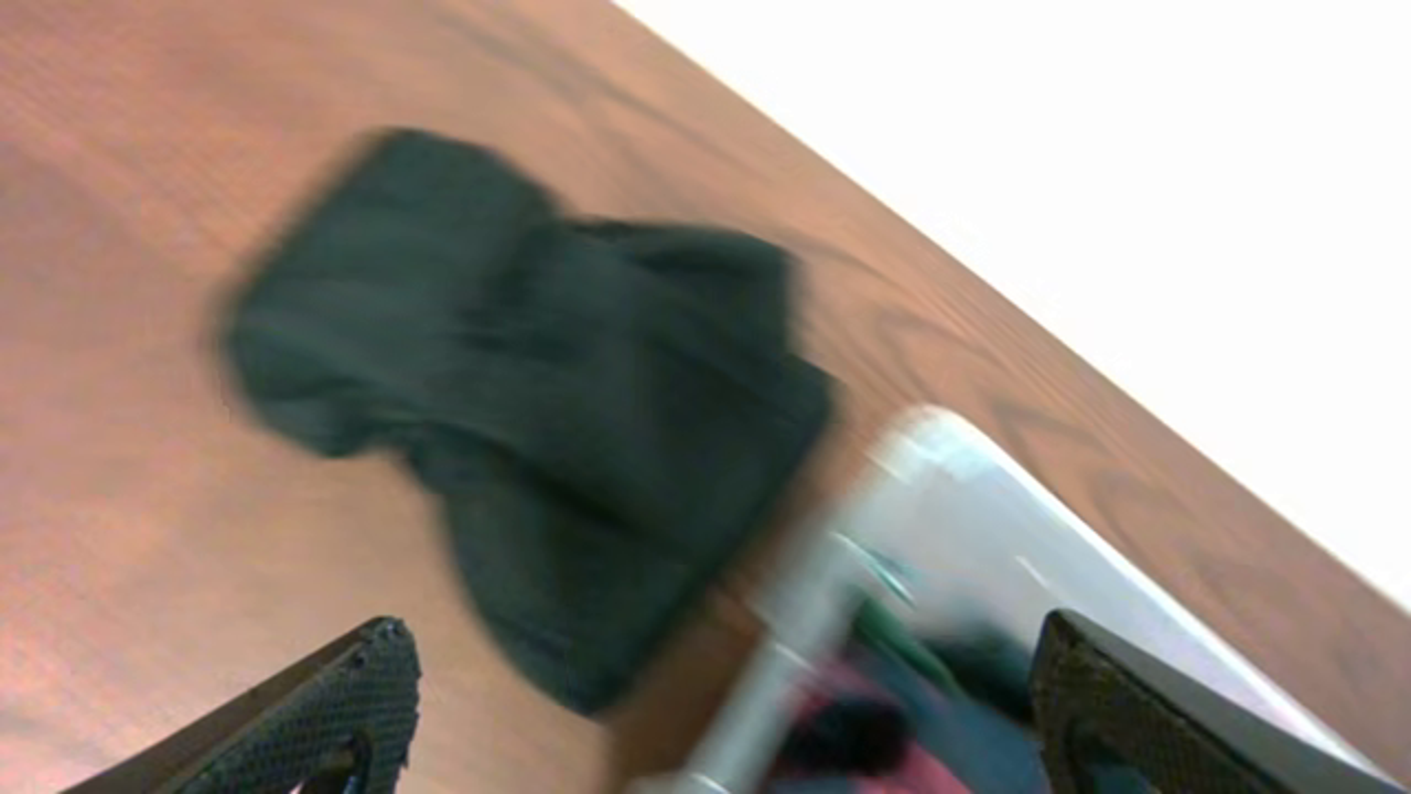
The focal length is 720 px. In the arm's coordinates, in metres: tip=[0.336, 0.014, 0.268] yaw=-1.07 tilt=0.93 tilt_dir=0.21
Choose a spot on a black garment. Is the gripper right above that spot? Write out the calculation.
Black garment: pixel (481, 334)
Spot straight below the gripper: (485, 695)
Error right in the picture: about -0.029 m
Error up in the picture: about 0.158 m
Picture right, in the arm's axes = (cos(yaw), sin(yaw)) = (cos(-1.07), sin(-1.07)) = (0.480, -0.877)
Picture up, in the arm's axes = (-sin(yaw), cos(yaw)) = (0.877, 0.480)
Move = error right * picture right + error up * picture up = -0.029 * (0.480, -0.877) + 0.158 * (0.877, 0.480) = (0.125, 0.101) m
Goal = tip + move = (0.336, 0.014) + (0.125, 0.101) = (0.461, 0.115) m
Distance to move = sqrt(0.125^2 + 0.101^2) = 0.161 m
Lined up (within 0.02 m)? 0.161 >= 0.02, so no
